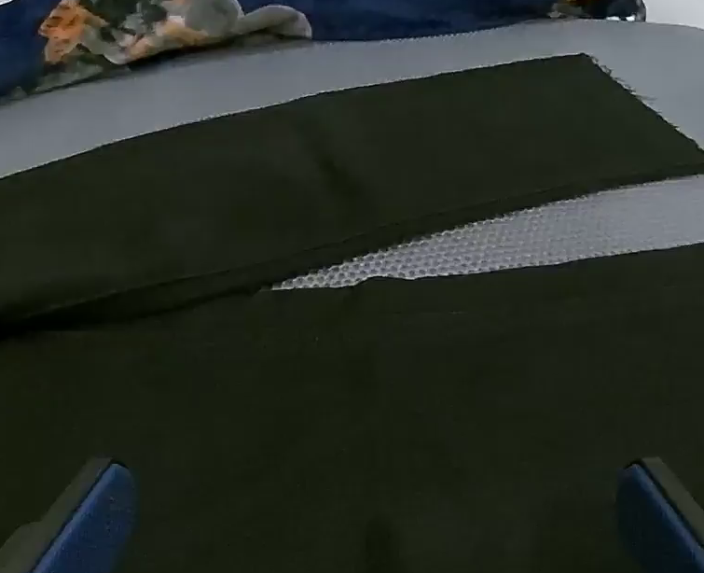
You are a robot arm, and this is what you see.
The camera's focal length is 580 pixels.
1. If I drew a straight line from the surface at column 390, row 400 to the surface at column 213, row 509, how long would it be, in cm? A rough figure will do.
9cm.
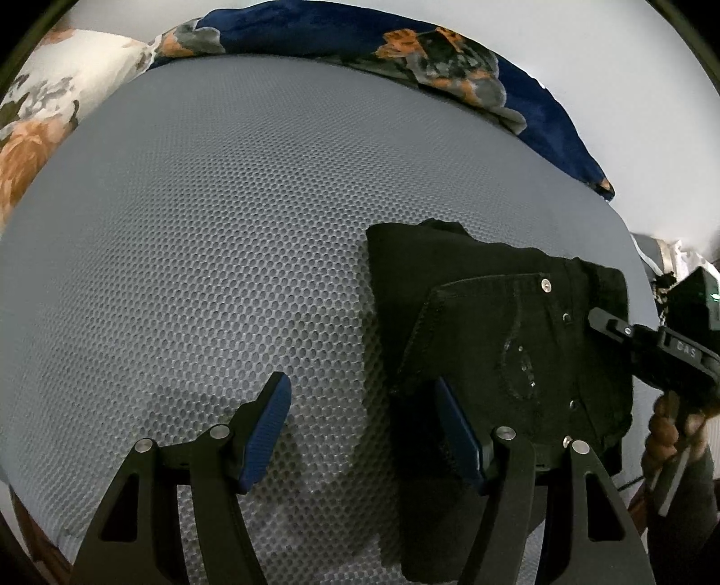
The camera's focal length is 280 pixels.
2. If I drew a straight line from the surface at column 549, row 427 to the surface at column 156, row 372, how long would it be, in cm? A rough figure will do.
22cm.
